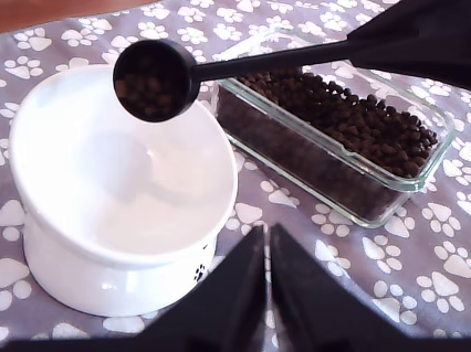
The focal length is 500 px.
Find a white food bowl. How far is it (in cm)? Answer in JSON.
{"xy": [111, 270], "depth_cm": 25.9}
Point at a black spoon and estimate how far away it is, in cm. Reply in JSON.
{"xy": [155, 78], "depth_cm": 26.9}
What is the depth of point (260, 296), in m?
0.112
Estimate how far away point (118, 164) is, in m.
0.312
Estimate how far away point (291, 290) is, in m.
0.095
